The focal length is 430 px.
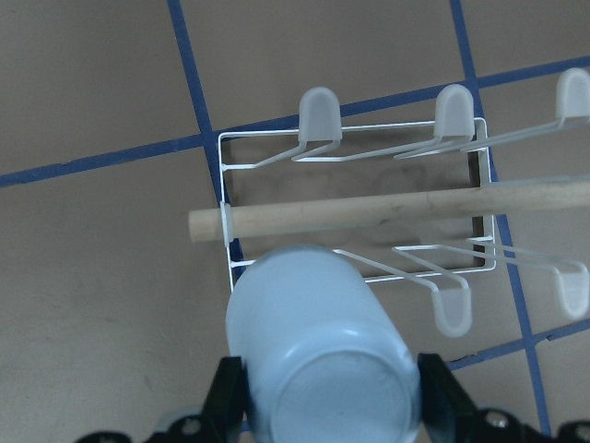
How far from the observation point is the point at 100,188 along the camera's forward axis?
34.1 centimetres

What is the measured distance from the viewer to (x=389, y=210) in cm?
19.0

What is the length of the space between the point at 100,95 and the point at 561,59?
40.8 cm

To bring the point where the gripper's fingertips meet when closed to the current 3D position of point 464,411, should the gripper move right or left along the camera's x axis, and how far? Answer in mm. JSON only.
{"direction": "right", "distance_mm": 33}

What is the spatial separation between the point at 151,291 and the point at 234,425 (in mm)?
236

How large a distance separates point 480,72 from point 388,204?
0.26 meters

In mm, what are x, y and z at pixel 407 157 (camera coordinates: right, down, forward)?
(97, -56, 374)

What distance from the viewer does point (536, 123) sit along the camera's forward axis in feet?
1.28

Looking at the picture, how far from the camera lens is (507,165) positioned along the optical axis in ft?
1.27

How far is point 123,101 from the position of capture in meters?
0.34

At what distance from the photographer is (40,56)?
33.3 cm

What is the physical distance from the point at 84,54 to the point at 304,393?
327 mm

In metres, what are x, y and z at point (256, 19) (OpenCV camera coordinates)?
(-0.033, -0.167, 0.356)

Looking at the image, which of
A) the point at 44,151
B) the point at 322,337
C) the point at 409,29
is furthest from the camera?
the point at 409,29

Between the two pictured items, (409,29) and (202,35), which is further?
(409,29)

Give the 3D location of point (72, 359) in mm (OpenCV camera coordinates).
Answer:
(-178, 109, 339)

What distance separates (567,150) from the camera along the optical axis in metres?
0.40

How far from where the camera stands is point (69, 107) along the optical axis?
0.34m

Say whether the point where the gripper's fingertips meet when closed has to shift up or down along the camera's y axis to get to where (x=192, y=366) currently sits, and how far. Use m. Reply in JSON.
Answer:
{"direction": "down", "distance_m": 0.062}

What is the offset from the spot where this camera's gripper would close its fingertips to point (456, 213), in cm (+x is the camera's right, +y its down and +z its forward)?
(6.1, -6.1, 3.6)

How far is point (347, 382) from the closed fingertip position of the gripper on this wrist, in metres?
0.04

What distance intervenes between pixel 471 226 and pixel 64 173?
0.34 m

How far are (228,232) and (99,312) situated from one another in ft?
0.71

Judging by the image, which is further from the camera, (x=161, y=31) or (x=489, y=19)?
(x=489, y=19)

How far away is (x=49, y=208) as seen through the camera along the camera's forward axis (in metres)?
0.34

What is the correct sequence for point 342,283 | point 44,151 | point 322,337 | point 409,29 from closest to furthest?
point 322,337, point 342,283, point 44,151, point 409,29

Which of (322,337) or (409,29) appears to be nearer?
(322,337)
